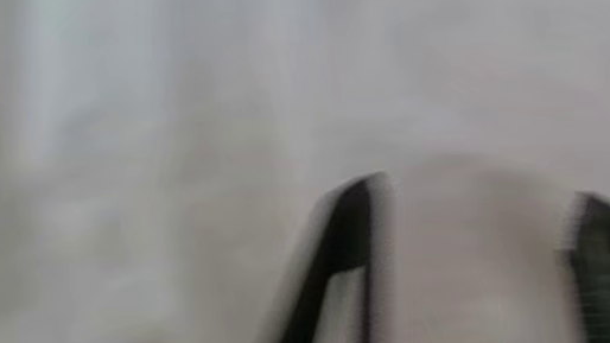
Along the camera's viewing axis, the duvet seen at column 19, row 114 is 18 centimetres out.
Point column 132, row 298 appears at a camera distance of 18 centimetres.
The z-distance from the camera to point column 214, row 57 is 17 centimetres.
Point column 29, row 264 has a depth from the camera of 18 centimetres.
The camera's distance to point column 584, row 97 comes out to 16 centimetres.
Point column 7, row 266 lies at roughly 18 centimetres from the camera.
